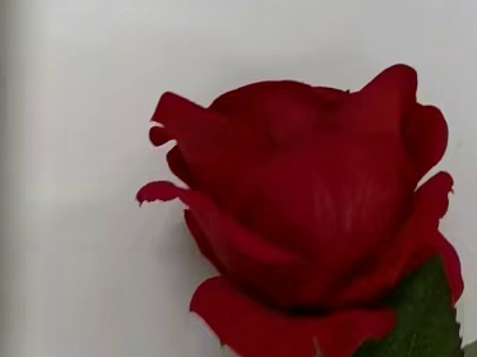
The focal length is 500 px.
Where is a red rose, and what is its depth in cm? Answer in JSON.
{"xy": [306, 222], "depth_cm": 11.0}
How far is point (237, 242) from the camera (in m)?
0.11
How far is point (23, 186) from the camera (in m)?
0.17
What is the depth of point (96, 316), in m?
0.17
